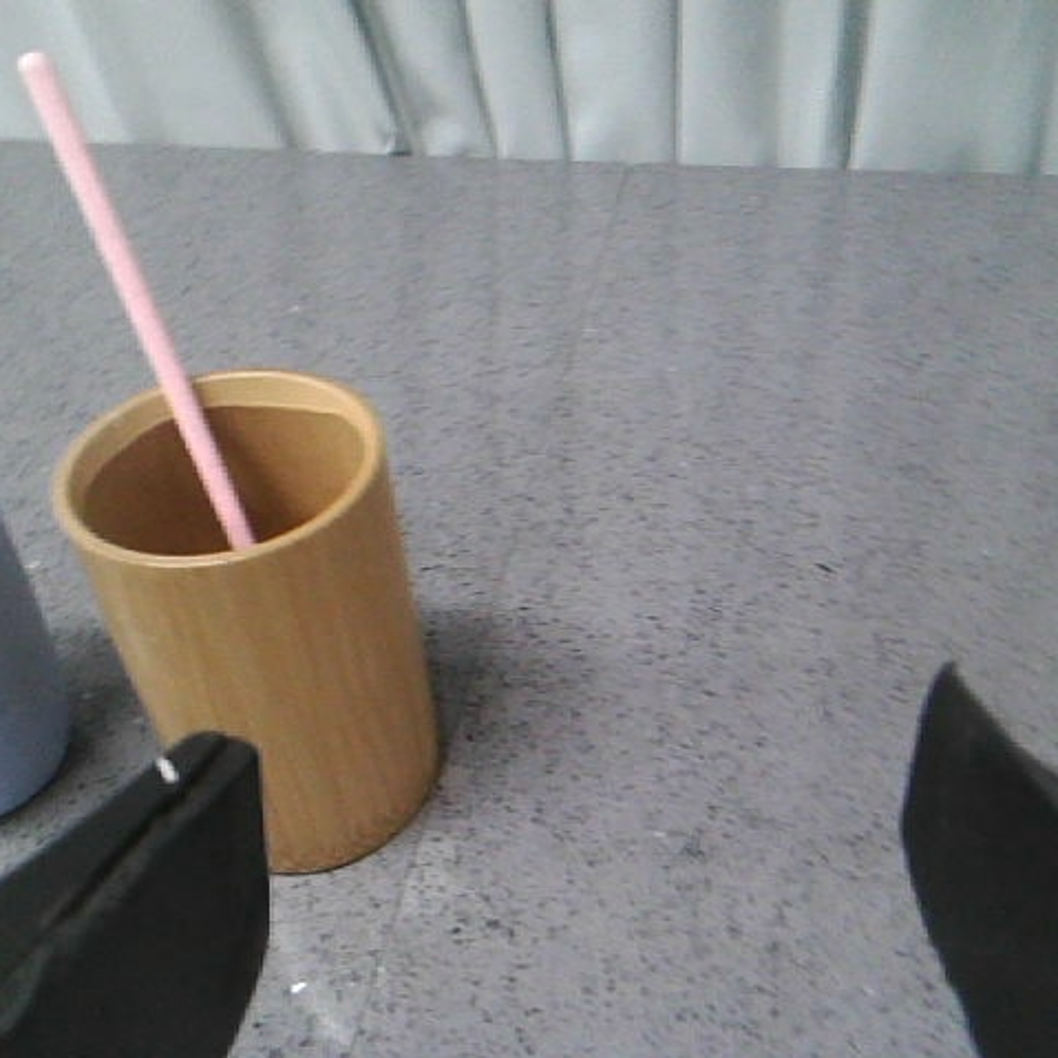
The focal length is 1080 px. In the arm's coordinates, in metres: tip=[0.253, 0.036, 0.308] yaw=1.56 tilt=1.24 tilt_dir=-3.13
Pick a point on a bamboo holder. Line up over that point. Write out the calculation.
Bamboo holder: pixel (272, 617)
Spot straight below the gripper: below the image
Offset right in the image ~ -0.078 m
Offset up in the image ~ 0.115 m
Image right, in the arm's axes = (cos(yaw), sin(yaw)) = (cos(1.56), sin(1.56)) = (0.011, 1.000)
Image up, in the arm's axes = (-sin(yaw), cos(yaw)) = (-1.000, 0.011)
Move = offset right * image right + offset up * image up = -0.078 * (0.011, 1.000) + 0.115 * (-1.000, 0.011) = (-0.116, -0.077) m
Goal = tip + move = (0.253, 0.036) + (-0.116, -0.077) = (0.137, -0.041) m
Length of the move = sqrt((-0.116)**2 + (-0.077)**2) = 0.139 m
Already lined up (within 0.02 m)? 0.139 >= 0.02, so no
